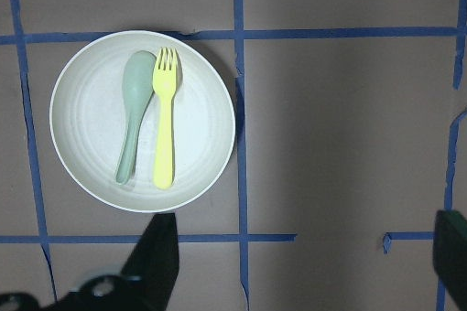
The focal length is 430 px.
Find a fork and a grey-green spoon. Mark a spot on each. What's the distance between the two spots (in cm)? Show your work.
Fork: at (166, 65), depth ≈ 45.7 cm
Grey-green spoon: at (136, 80), depth ≈ 46.0 cm
Offset across the image ≈ 3.6 cm
Depth offset = 46.0 - 45.7 = 0.3 cm
Total distance = √(offset across the image² + depth offset²) = √(3.6² + 0.3²) = 3.6 cm
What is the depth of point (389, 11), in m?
0.46
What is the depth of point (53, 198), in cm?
50.7
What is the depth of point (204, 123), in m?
0.48
